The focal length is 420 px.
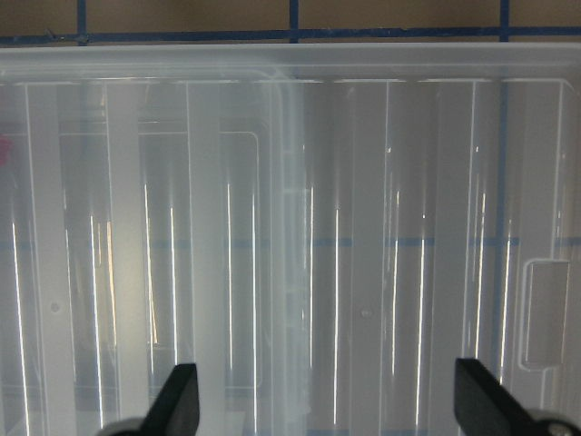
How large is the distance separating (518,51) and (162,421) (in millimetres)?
309

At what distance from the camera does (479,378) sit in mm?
128

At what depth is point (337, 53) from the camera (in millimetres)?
304

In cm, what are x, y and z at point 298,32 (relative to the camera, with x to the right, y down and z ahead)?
(0.7, -21.0, 47.7)

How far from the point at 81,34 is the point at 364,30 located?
32.3 cm

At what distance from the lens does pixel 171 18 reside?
18.80 inches

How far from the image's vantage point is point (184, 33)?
0.479 metres

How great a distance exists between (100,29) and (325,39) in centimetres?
25.7

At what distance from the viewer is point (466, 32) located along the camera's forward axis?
47.3 centimetres

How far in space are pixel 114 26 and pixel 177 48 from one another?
0.768 feet

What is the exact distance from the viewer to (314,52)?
30.5cm

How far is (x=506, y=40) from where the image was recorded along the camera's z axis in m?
0.473

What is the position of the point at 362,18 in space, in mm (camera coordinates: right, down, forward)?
(79, -224, 474)

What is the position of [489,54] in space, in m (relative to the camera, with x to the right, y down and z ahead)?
(0.137, -0.114, 0.292)

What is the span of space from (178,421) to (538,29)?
1.771ft

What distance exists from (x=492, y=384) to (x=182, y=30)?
0.478 metres

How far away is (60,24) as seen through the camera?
0.481m

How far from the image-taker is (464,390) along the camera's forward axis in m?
0.137
